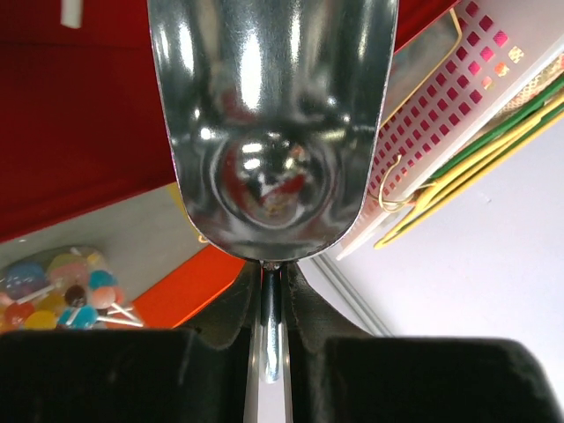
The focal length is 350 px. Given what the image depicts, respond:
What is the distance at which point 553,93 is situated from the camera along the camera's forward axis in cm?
27.6

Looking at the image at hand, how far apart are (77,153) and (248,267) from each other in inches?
2.83

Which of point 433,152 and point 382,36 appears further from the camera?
point 433,152

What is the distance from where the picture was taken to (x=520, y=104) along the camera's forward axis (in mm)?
276

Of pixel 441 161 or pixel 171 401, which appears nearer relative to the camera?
pixel 171 401

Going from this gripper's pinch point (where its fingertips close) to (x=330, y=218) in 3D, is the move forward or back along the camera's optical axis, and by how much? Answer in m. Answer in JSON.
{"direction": "back", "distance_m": 0.032}

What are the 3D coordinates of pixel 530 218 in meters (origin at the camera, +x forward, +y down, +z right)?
(0.471, 0.006, 0.343)

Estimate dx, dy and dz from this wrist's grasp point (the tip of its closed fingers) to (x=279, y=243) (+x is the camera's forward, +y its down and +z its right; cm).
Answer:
(-3.1, -1.0, 0.3)

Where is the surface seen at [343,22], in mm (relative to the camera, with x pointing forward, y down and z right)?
(87, -49, 16)

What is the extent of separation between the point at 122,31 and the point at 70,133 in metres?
0.044

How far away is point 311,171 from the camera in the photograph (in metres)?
0.109

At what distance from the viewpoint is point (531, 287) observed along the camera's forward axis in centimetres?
51.1

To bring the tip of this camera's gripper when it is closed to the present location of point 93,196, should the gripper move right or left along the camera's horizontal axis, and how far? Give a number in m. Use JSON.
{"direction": "left", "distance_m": 0.057}

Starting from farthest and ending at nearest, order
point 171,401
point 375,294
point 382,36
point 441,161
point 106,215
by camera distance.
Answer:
point 375,294 > point 441,161 > point 106,215 > point 382,36 > point 171,401

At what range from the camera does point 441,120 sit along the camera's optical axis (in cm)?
24.5

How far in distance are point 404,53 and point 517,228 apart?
371mm

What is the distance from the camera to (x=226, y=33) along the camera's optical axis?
8.9 centimetres

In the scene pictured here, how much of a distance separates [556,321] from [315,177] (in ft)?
1.917

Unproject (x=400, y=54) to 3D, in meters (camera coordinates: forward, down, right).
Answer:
(0.253, -0.119, 0.088)

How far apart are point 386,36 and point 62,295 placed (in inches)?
8.73

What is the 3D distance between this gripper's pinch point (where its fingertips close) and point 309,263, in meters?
0.732

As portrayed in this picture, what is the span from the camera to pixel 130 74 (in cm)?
14.3

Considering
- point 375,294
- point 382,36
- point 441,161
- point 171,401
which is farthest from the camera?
point 375,294

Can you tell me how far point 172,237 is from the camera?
32.1cm

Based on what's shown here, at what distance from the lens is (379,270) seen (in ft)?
2.473

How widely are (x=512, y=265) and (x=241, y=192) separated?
55.5 cm

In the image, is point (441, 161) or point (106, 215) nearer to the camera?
point (106, 215)
